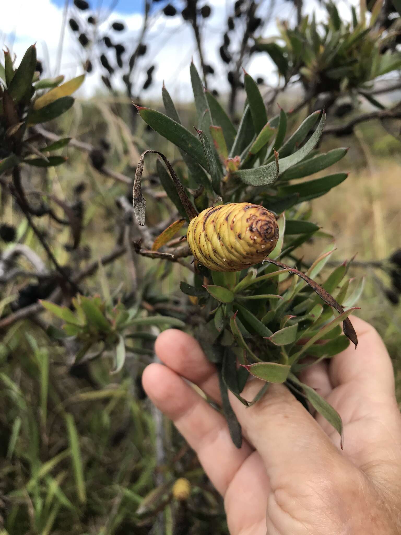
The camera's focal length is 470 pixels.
How far does the camera sit from the green lanceolate leaf near (185, 156)? Use millimetres. Roughly is fine. Tell me briefly.
It's about 196 mm away.
